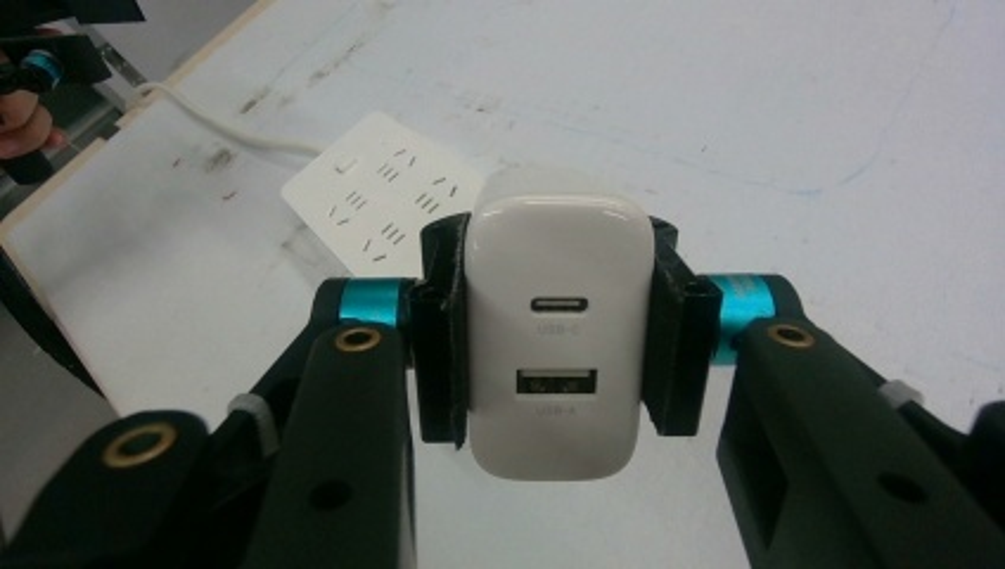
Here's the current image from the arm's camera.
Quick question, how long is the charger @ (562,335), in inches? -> I'd say 2.4 inches.
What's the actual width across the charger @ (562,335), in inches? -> Close to 1.3 inches.
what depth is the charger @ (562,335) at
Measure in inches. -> The camera is 3.8 inches from the charger @ (562,335).
